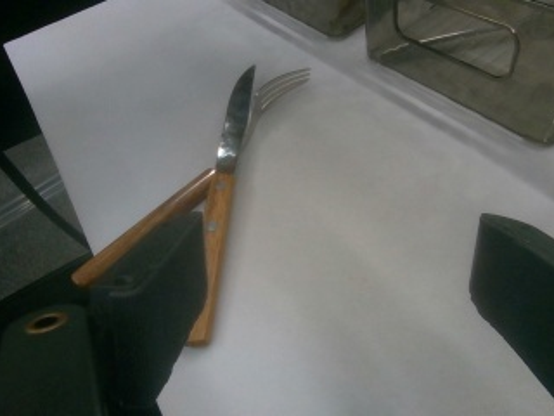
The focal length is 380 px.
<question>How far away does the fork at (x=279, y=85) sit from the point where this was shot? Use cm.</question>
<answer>~27.2 centimeters.</answer>
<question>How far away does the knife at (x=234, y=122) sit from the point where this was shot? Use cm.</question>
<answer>~25.3 centimeters.</answer>
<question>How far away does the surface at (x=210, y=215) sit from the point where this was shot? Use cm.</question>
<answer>~21.2 centimeters.</answer>
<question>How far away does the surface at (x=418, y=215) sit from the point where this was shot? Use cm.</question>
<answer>~20.0 centimeters.</answer>
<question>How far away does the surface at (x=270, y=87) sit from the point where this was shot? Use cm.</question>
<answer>~26.7 centimeters.</answer>
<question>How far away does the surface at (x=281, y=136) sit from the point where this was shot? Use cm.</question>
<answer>~25.9 centimeters.</answer>
